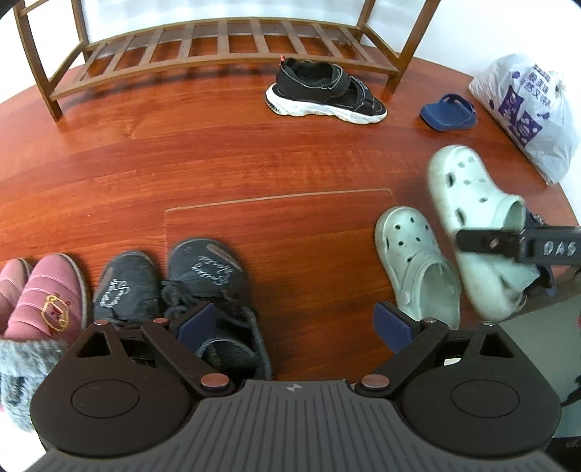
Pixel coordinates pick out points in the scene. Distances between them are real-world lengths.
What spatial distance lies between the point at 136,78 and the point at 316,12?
17.14 inches

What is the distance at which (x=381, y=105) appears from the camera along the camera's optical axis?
419 mm

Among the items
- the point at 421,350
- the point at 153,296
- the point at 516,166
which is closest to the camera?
the point at 421,350

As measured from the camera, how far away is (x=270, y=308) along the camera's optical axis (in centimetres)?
26.9

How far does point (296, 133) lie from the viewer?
14.89 inches

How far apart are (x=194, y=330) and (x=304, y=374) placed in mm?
177

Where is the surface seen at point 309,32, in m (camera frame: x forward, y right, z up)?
(0.530, 0.031, 0.511)

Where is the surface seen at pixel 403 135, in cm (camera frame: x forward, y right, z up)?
(42.9, 18.8, 18.3)

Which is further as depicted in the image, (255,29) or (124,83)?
(255,29)

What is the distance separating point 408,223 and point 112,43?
0.690m

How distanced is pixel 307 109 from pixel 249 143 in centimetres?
11.0

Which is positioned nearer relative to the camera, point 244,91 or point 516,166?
point 244,91

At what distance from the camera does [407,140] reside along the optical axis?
0.425 meters

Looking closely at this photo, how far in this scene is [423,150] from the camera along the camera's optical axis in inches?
16.62

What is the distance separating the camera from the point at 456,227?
0.671 feet

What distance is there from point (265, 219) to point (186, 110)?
23.0cm

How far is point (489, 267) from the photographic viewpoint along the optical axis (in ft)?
0.578

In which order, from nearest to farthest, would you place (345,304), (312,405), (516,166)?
(312,405) < (345,304) < (516,166)

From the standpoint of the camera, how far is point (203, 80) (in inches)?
15.95

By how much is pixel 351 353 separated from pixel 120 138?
1.389ft

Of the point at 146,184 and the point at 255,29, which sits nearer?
the point at 146,184

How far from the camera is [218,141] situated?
1.143 ft

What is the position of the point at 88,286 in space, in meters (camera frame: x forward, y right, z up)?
(0.235, -0.232, -0.053)
